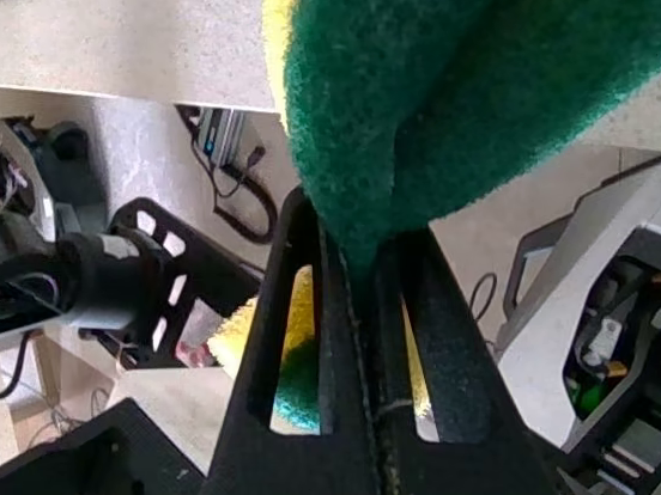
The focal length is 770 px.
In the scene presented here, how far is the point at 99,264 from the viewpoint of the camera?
2.153 feet

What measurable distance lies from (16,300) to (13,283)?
19 millimetres

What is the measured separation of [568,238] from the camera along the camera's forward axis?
3.698 feet

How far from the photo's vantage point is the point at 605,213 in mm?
1067

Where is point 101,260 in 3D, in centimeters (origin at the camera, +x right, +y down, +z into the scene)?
(-20.3, 1.0, 65.9)

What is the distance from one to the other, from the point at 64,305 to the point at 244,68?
0.258 meters

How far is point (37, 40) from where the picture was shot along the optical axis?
0.757 metres

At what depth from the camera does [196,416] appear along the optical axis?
365mm

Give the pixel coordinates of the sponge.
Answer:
(465, 7)

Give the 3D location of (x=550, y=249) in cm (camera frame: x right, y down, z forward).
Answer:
(32.2, 0.1, 116.5)

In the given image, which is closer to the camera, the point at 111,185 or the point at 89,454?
the point at 89,454

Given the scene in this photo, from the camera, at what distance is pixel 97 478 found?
34.7cm

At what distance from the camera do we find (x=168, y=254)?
69.8 cm

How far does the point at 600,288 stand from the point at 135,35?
764 millimetres

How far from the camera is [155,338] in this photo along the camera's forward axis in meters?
0.694

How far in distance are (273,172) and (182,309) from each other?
1.228 metres
